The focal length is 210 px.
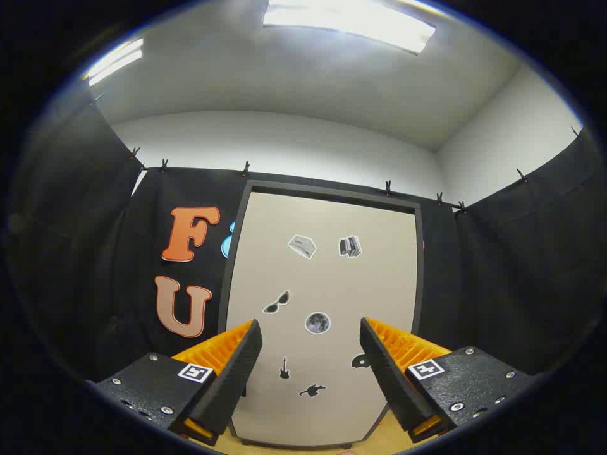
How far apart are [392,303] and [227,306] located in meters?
0.268

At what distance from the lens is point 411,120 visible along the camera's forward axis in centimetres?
134.4

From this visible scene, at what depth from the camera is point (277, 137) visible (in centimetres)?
139.1

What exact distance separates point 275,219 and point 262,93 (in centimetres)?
160.2

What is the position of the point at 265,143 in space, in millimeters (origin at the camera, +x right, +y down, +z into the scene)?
(-272, -694, 1358)

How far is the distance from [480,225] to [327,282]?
1.030m

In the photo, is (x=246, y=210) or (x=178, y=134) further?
(x=178, y=134)

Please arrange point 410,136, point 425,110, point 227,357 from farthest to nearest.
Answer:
point 410,136, point 425,110, point 227,357

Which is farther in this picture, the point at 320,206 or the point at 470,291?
the point at 470,291

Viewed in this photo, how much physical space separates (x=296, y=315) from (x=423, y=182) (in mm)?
1544

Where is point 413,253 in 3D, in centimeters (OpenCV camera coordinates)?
(19.8, 5.1, 33.3)

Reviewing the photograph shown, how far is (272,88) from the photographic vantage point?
49.97 inches

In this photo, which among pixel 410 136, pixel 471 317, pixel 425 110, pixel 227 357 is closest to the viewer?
pixel 227 357

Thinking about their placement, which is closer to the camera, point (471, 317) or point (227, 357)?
point (227, 357)

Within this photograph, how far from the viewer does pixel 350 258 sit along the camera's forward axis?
328 millimetres

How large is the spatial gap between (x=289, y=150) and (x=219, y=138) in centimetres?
55.3

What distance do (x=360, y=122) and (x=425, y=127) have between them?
57.8 centimetres

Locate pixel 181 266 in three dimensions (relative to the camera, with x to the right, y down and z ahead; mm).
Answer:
(-537, 188, 781)

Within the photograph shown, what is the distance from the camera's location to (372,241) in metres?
0.340

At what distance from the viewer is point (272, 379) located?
0.245 m

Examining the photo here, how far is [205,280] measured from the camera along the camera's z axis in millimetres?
768

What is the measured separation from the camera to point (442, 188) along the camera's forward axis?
4.567 feet

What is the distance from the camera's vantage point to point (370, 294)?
0.305m
